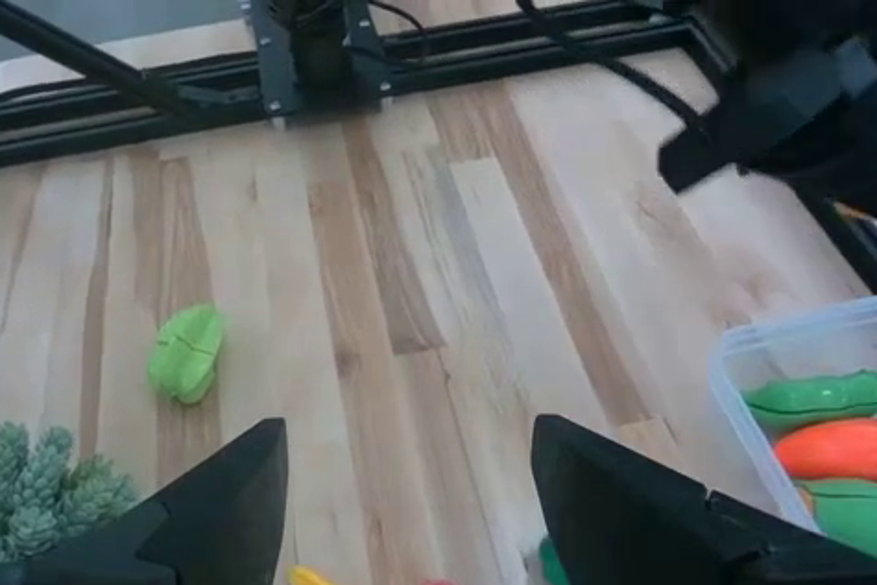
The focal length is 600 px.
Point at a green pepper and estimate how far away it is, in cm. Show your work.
Location: (792, 403)
Opposite edges: (816, 377), (824, 421)
Span in the image = √((824 − 816)² + (421 − 377)²) = 45 px
Actual span ≈ 2.8 cm
Distance = focal length × actual span ÷ span in the image = 600 × 2.8 ÷ 45 = 37.3 cm
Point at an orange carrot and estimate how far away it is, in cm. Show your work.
Location: (846, 449)
Opposite edges: (842, 419), (842, 477)
Span in the image = 477 − 419 = 58 px
Actual span ≈ 3.5 cm
Distance = focal length × actual span ÷ span in the image = 600 × 3.5 ÷ 58 = 36.2 cm
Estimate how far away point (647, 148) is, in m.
0.536
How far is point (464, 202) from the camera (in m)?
0.519
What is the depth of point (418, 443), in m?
0.410
